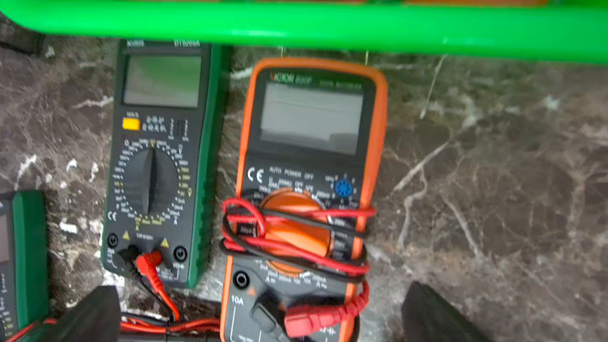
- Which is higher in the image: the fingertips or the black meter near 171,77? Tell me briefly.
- In the image, the black meter near 171,77 appears higher than the fingertips.
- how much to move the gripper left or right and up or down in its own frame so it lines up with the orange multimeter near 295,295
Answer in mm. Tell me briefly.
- Shift 19 millimetres to the right and 66 millimetres down.
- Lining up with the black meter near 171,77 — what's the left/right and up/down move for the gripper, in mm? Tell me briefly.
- That's 65 millimetres to the left and 23 millimetres up.
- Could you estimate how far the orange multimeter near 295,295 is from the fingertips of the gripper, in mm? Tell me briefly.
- The gap is 86 millimetres.
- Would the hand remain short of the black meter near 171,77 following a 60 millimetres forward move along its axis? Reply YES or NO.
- YES
